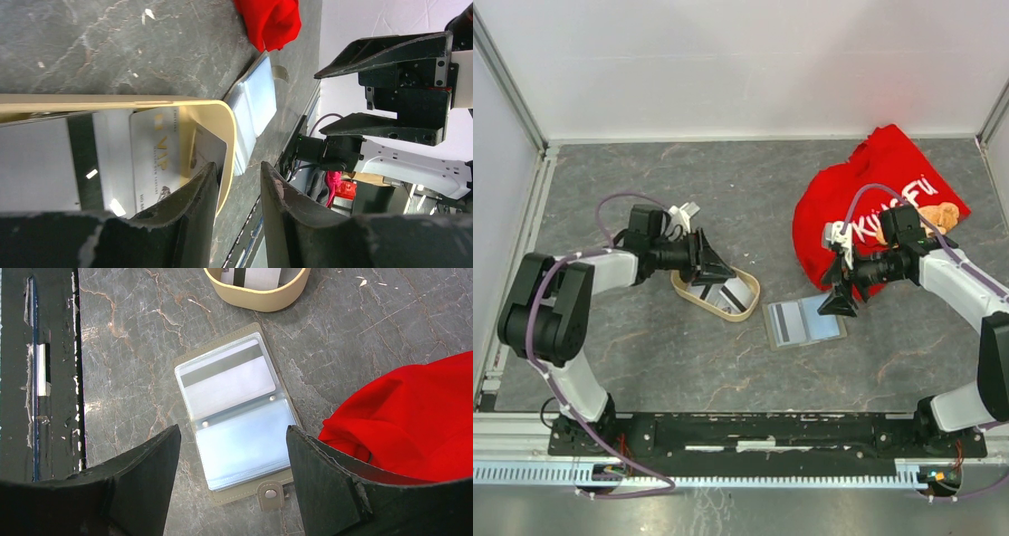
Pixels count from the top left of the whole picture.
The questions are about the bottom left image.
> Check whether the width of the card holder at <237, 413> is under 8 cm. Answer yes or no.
No.
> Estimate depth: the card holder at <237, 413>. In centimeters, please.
It's 23.4 cm away.
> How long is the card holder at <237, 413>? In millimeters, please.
I'd put the card holder at <237, 413> at 172 mm.
